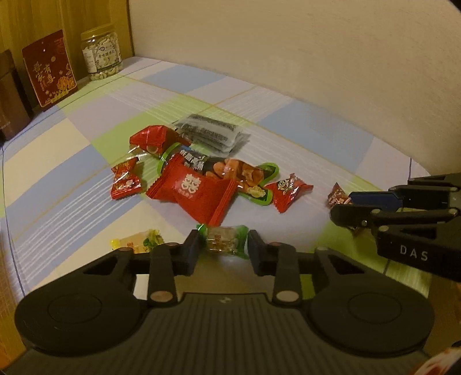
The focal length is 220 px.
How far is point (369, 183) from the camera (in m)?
0.212
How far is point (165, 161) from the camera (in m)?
0.206
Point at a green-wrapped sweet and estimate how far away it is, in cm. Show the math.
Position in the image: (225, 241)
Edge pixels: (222, 254), (223, 226)
Span in the image = √((223 − 222)² + (254 − 226)²) = 28 px
Actual span ≈ 2.0 cm
Distance from the camera = focal length × actual span / span in the image = 220 × 2.0 / 28 = 15.7 cm
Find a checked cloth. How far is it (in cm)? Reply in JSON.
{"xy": [302, 130], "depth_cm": 27.8}
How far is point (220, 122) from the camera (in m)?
0.248
